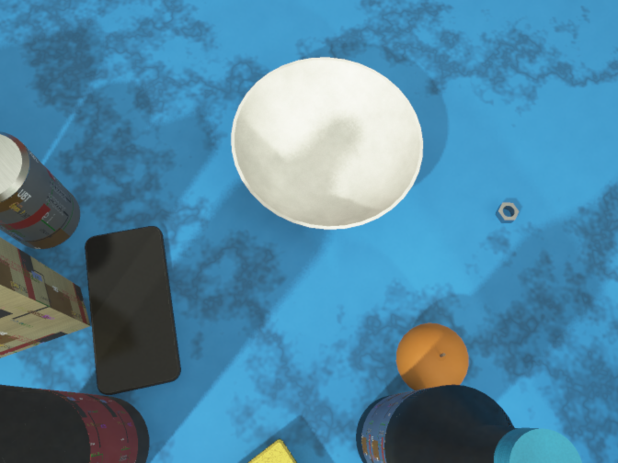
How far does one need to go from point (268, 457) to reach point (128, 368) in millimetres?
151

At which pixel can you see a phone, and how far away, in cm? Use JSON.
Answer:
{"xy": [131, 310], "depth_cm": 51.5}

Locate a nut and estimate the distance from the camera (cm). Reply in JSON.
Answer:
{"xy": [510, 208], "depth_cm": 56.8}

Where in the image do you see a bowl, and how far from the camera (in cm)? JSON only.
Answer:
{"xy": [326, 143], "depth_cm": 58.5}

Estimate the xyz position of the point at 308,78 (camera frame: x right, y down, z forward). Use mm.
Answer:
(0, -161, 572)

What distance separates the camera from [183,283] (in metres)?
0.534

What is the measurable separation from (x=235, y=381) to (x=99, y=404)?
0.134m

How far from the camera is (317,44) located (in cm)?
63.0

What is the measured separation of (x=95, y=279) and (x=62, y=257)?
44mm

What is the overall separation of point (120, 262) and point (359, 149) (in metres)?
0.269

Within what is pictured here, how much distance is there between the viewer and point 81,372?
50.4 cm

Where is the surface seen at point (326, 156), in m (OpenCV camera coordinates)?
(0.019, -0.080, 0.580)

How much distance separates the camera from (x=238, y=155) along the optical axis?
20.75 inches

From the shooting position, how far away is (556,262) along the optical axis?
55.7cm

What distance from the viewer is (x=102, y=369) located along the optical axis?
19.58 inches

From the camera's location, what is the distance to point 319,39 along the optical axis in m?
0.632

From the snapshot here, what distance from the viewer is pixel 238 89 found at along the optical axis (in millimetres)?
606
